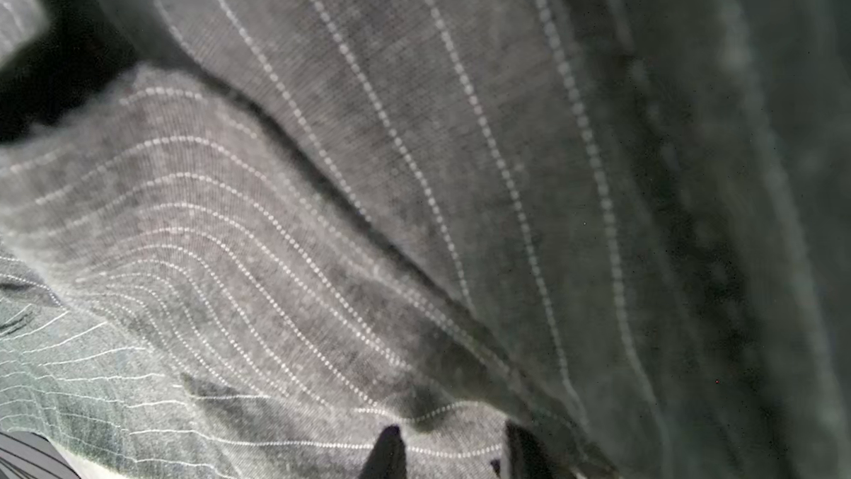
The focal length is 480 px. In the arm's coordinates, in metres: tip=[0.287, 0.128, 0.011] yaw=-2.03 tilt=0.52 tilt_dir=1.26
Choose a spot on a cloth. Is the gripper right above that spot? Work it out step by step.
Cloth: at (746, 19)
Going straight down, the gripper lands at: (452, 438)
Error right in the image ≈ 0.029 m
Error up in the image ≈ 0.080 m
Image right, in the arm's axes = (cos(yaw), sin(yaw)) = (cos(-2.03), sin(-2.03)) = (-0.443, -0.896)
Image up, in the arm's axes = (-sin(yaw), cos(yaw)) = (0.896, -0.443)
Move = error right × image right + error up × image up = 0.029 × (-0.443, -0.896) + 0.080 × (0.896, -0.443) = (0.059, -0.061) m
Target = tip + move = (0.287, 0.128) + (0.059, -0.061) = (0.346, 0.067) m
Distance to move = √(0.059² + (-0.061)²) = 0.085 m
Lined up (within 0.02 m)? 0.085 ≥ 0.02, so no
